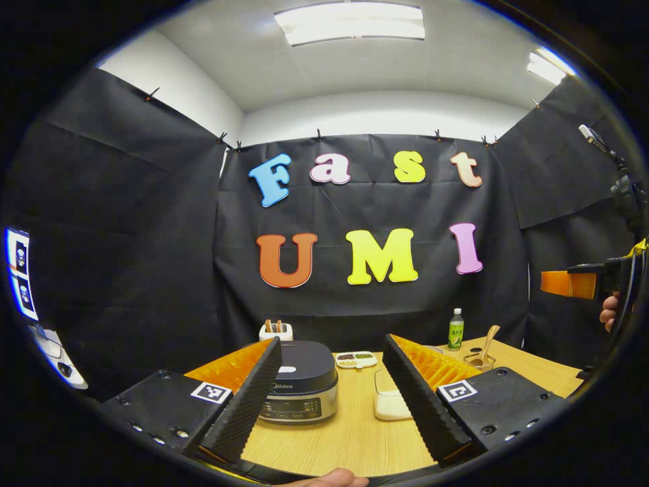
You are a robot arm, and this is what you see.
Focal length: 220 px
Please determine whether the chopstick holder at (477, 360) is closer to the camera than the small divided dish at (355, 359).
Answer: Yep.
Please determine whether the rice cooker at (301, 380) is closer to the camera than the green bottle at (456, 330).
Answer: Yep.
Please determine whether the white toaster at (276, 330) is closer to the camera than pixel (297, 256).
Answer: Yep.
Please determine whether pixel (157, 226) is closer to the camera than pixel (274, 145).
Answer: Yep.
